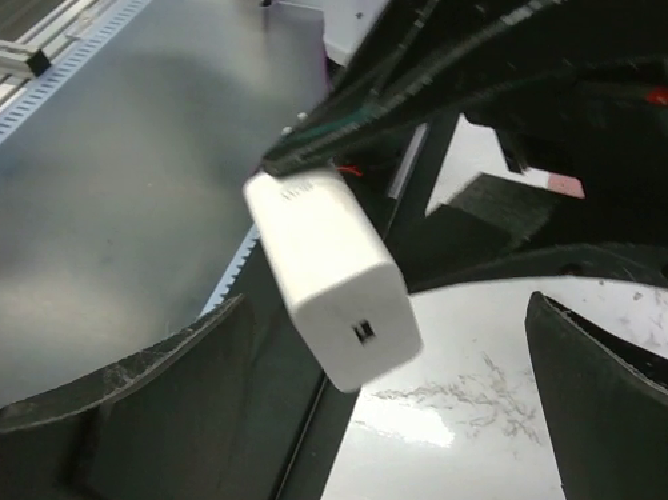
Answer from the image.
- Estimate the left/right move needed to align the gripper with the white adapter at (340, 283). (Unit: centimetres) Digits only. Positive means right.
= -1.2
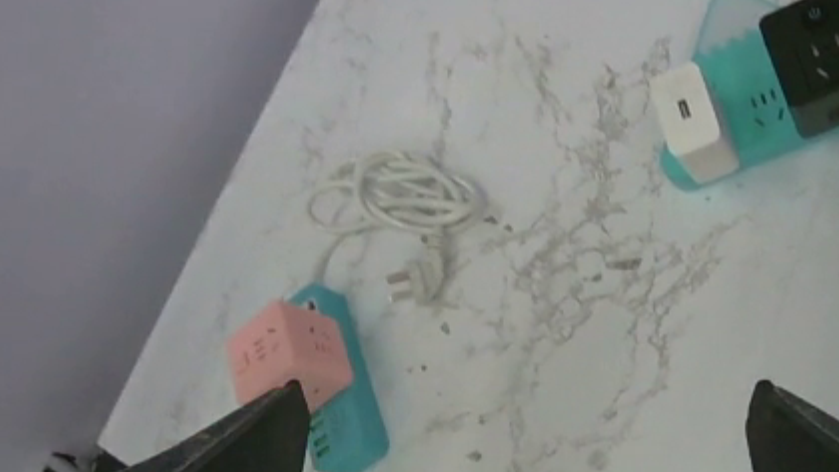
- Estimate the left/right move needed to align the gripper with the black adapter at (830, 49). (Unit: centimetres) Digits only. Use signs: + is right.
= 16.3
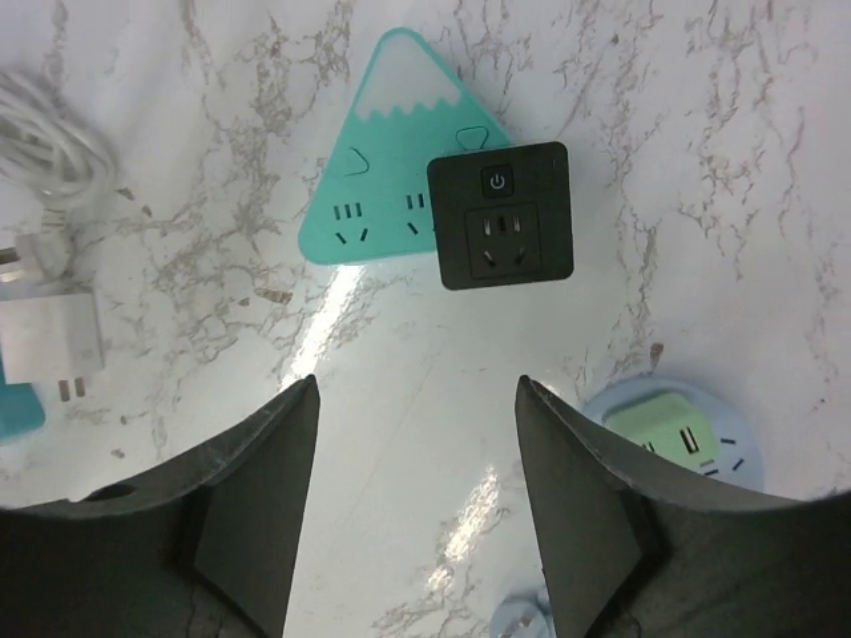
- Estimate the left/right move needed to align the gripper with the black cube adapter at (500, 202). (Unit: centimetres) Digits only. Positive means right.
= 3.6
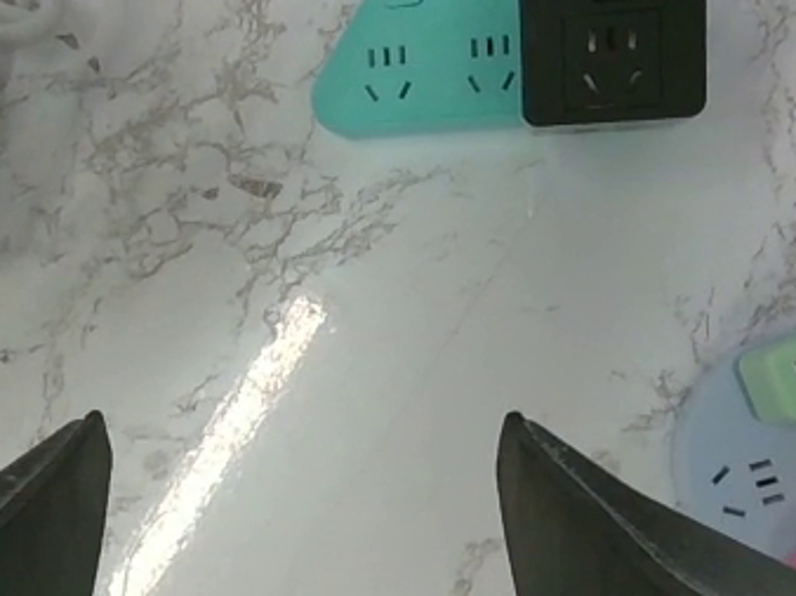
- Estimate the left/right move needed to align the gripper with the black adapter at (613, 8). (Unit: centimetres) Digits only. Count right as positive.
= 10.1
